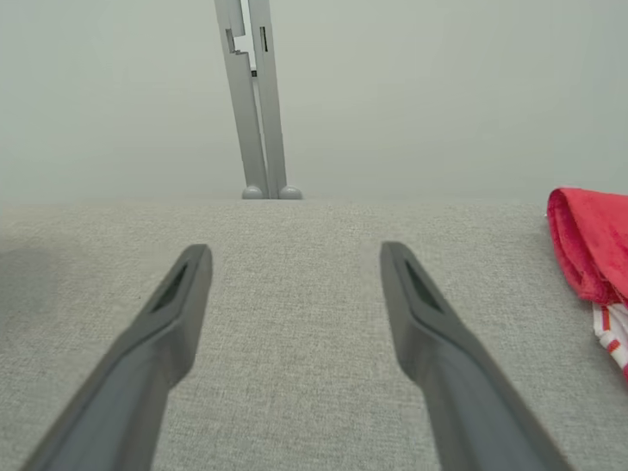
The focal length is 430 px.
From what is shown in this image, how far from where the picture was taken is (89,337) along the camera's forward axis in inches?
10.35

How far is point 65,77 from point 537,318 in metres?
0.787

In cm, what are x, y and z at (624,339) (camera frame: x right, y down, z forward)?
(15.8, 5.3, 22.8)

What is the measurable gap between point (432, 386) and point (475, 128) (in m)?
0.662

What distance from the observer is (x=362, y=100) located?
66.6 cm

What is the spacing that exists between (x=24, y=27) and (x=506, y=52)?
0.768 m

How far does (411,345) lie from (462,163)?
668 millimetres

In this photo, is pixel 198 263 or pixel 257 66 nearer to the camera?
pixel 198 263

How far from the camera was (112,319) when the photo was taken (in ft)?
0.908

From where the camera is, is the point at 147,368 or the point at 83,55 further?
the point at 83,55

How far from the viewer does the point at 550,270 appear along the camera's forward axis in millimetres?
304

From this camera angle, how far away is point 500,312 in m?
0.269

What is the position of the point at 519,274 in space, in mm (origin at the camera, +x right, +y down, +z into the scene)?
(139, 26, 301)

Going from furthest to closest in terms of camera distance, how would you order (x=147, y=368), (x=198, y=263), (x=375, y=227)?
(x=375, y=227) > (x=198, y=263) > (x=147, y=368)

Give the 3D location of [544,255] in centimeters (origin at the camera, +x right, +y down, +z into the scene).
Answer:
(16.5, 1.4, 31.9)

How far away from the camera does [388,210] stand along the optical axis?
15.66 inches

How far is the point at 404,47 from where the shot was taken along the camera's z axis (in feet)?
2.028

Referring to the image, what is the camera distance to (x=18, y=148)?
2.590 ft

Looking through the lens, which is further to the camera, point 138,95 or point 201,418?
point 138,95

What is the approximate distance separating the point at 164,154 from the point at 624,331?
71.5 centimetres

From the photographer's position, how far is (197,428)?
208 mm

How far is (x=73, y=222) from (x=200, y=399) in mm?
286

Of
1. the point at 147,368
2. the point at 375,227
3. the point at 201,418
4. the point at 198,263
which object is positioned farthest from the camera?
the point at 375,227
